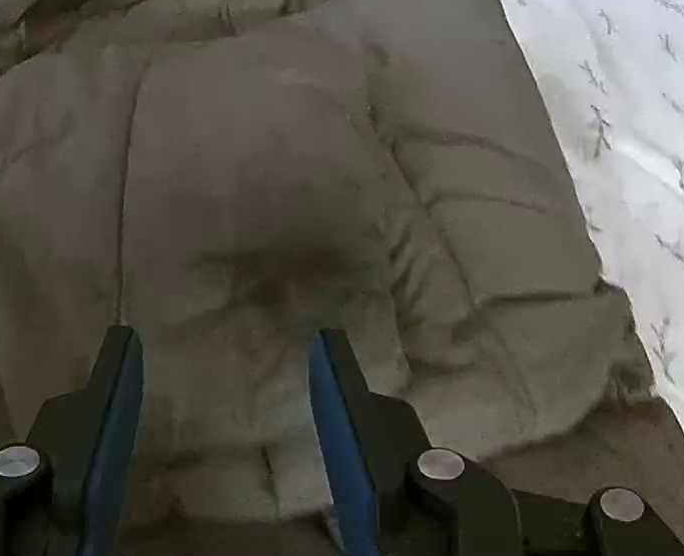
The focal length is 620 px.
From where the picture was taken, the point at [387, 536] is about 8 cm away.
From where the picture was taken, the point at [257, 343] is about 15 cm away.
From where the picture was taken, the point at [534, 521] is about 8 cm away.
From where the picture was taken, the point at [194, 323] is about 15 cm away.
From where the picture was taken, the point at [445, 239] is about 18 cm away.
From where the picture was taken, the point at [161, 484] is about 16 cm away.
